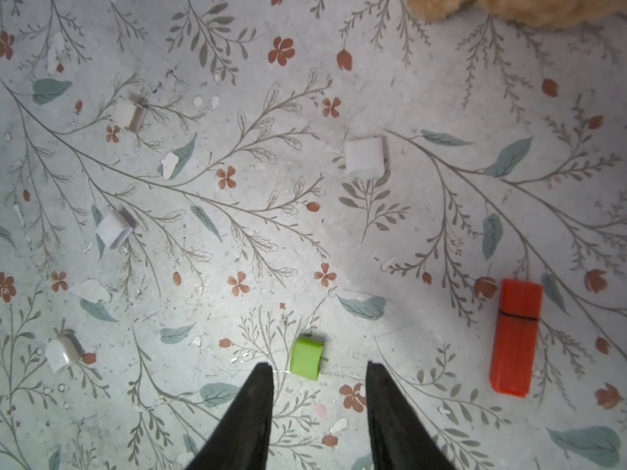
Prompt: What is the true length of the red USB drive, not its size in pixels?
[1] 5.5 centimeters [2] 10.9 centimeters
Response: [1] 5.5 centimeters

